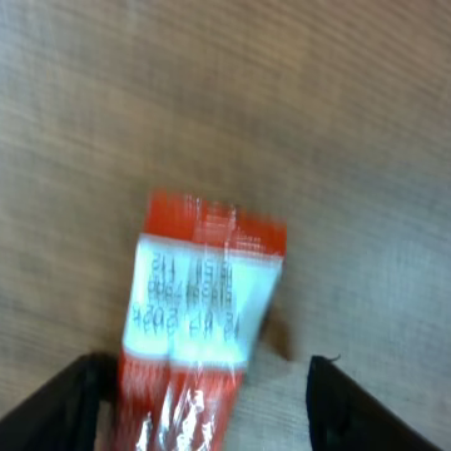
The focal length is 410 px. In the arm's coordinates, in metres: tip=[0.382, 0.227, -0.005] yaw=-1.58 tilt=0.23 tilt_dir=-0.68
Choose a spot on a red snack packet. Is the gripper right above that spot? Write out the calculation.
Red snack packet: at (211, 251)
Going straight down, the gripper lands at: (201, 373)
Offset right in the picture: about 0.001 m
Offset up in the picture: about 0.033 m
Picture right, in the arm's axes = (cos(yaw), sin(yaw)) = (cos(-1.58), sin(-1.58)) = (-0.009, -1.000)
Picture up, in the arm's axes = (-sin(yaw), cos(yaw)) = (1.000, -0.009)
Move = offset right * picture right + offset up * picture up = 0.001 * (-0.009, -1.000) + 0.033 * (1.000, -0.009) = (0.033, -0.001) m
Target = tip + move = (0.382, 0.227) + (0.033, -0.001) = (0.415, 0.226) m
Distance to move = sqrt(0.033^2 + (-0.001)^2) = 0.033 m
Lined up (within 0.02 m)? 0.033 >= 0.02, so no
